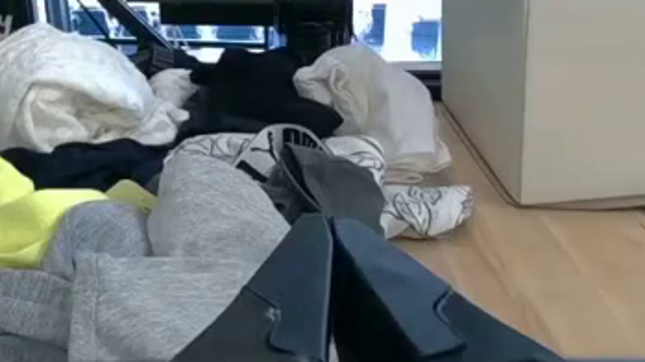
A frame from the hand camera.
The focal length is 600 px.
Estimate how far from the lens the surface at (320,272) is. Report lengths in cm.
That's 8.1 cm.
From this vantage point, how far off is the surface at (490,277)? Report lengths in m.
Approximately 0.422 m.
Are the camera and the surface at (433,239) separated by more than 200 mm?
yes
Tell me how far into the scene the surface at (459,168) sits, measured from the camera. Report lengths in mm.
Its depth is about 578 mm.
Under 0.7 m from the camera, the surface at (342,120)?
yes
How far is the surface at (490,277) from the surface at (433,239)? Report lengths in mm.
I get 57 mm.
